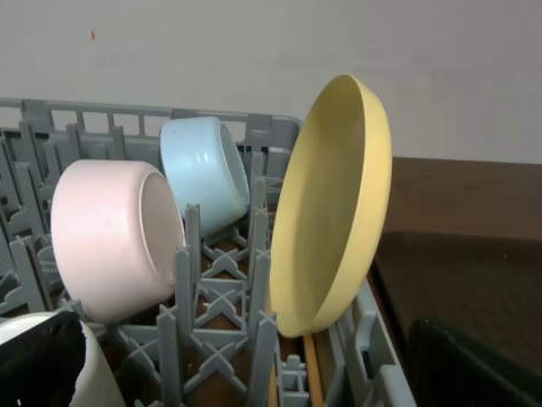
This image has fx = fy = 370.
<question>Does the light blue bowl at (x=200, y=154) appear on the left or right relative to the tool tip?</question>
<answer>left</answer>
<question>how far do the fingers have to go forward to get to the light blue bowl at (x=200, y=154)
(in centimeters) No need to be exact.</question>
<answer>23</answer>
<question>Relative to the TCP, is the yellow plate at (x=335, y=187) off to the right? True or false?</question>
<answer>True.</answer>
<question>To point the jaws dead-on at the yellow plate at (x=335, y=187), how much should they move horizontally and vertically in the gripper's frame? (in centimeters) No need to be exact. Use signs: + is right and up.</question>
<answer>[7, -4]</answer>
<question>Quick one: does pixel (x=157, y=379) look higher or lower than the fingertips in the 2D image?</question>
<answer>Lower.</answer>
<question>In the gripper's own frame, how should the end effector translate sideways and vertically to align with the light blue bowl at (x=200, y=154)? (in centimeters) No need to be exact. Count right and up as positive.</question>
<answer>[-4, -3]</answer>
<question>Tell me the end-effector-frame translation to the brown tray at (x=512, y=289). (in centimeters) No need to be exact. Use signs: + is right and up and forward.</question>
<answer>[27, -16, 22]</answer>
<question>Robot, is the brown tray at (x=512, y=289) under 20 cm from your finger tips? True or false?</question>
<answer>False.</answer>
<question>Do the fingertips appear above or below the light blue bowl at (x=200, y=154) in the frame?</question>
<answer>Below.</answer>
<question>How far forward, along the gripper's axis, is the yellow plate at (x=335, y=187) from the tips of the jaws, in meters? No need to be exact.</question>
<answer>0.19</answer>
